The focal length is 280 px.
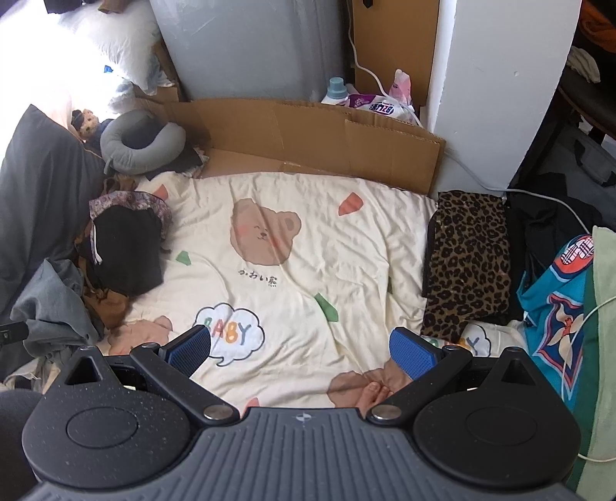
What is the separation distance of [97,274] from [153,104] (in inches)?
22.43

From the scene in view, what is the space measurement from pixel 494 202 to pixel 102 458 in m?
0.770

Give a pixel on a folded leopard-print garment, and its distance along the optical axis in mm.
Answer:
[467,262], 538 mm

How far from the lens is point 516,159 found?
0.501 meters

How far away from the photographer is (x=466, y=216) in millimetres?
580

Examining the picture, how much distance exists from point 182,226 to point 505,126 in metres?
0.840

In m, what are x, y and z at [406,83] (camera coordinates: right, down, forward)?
(0.267, -0.466, 0.614)

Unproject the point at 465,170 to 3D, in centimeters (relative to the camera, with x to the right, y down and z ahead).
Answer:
(38.6, -22.4, 59.2)

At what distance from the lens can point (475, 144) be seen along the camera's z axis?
525 mm

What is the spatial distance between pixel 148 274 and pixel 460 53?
33.30 inches

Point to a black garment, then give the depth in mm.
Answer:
(127, 251), 635 mm

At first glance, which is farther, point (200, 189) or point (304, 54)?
point (200, 189)

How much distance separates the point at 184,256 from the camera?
711 mm

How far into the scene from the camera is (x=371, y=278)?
2.038ft

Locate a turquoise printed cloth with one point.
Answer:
[554,292]

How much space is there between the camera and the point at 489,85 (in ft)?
1.278

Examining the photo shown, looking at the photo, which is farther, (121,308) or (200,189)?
(200,189)

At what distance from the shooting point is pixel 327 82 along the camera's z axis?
70.4 centimetres

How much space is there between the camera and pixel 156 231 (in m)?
0.692
